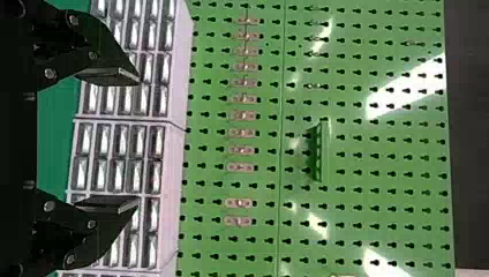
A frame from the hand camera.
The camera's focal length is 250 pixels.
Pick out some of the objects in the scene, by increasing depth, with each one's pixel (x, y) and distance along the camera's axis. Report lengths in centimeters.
- white plastic storage box: [145, 161], 55.7 cm
- white plastic storage box: [156, 36], 59.7 cm
- green perforated pegboard: [317, 139], 67.7 cm

